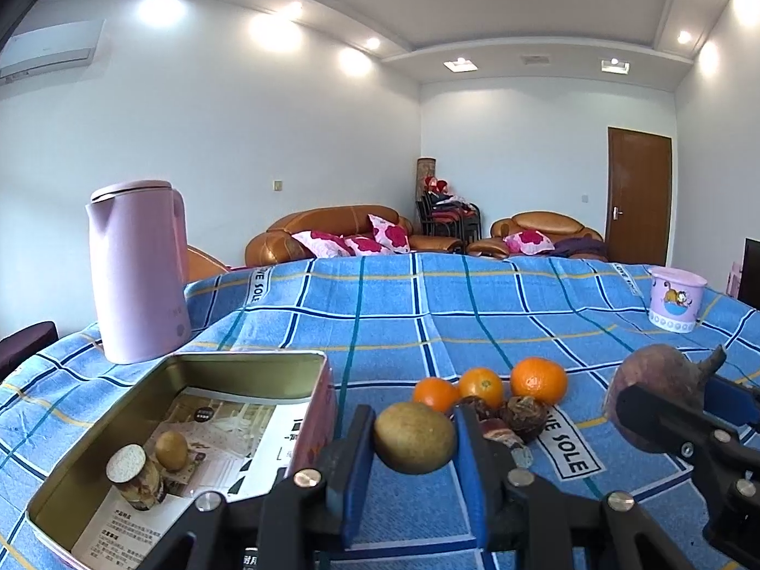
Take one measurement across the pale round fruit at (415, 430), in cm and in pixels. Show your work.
Actual size ≈ 2.4 cm
Edges: (415, 402), (415, 474)
Apparent size = 474 - 402 = 72 px
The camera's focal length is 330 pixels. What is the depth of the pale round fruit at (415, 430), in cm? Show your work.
Distance = focal length · actual size / apparent size = 330 · 2.4 / 72 = 11.0 cm
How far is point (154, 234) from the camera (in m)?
0.29
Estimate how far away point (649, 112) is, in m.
2.75
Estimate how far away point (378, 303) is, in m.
0.45
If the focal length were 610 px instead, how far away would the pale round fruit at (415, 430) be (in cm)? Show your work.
Distance = focal length · actual size / apparent size = 610 · 2.4 / 72 = 20.3 cm
